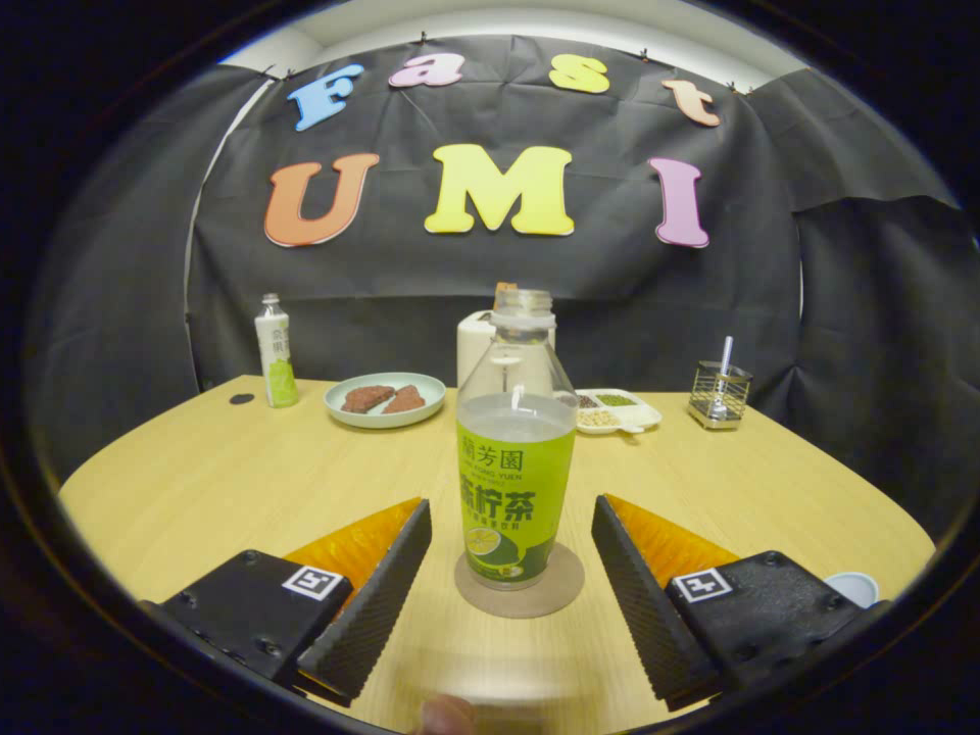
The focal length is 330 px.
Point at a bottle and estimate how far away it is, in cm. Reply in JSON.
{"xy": [517, 401], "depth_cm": 14.5}
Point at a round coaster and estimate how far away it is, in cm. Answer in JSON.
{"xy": [535, 600], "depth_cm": 16.7}
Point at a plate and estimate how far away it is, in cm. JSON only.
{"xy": [376, 420], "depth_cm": 40.7}
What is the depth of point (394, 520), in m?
0.12
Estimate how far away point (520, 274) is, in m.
0.69
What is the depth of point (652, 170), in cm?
65.4
